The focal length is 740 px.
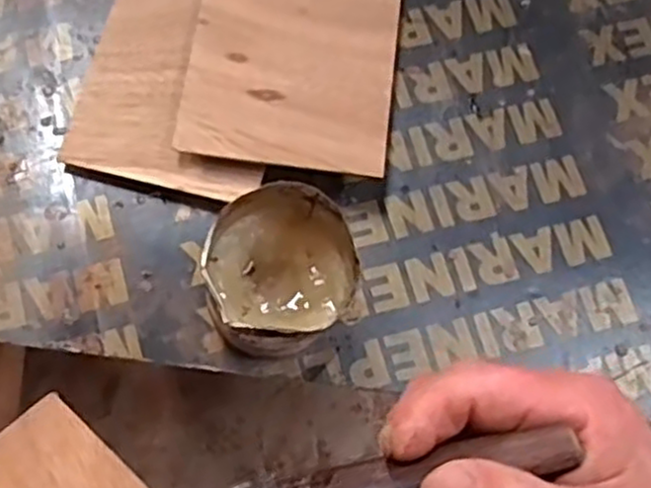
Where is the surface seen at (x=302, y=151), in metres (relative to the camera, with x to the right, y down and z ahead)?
(-0.017, -0.062, 0.491)

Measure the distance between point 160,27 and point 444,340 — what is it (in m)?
0.297

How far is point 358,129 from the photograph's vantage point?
0.499 m

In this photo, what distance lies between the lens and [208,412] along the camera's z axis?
3.995ft

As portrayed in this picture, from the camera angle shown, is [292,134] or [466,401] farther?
[292,134]

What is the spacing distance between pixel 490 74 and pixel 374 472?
387 mm

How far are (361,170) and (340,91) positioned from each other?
61 millimetres

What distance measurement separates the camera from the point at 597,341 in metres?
0.526

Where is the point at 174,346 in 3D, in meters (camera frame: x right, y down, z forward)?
(-0.102, 0.067, 0.486)

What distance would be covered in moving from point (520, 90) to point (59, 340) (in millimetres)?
374

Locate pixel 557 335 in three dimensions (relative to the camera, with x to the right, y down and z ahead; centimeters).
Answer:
(15.3, 6.1, 52.3)

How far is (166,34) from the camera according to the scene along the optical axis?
1.708 ft

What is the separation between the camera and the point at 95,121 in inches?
19.48

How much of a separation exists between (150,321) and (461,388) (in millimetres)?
290

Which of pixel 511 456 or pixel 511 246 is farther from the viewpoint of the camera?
pixel 511 246

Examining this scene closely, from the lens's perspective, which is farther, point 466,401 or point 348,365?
point 348,365

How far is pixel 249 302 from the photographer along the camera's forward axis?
17.84 inches

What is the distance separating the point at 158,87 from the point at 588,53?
32.3 cm

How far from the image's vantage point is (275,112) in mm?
499

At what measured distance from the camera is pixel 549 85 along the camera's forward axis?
1.853 feet

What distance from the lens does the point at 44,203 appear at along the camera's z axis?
0.496 metres
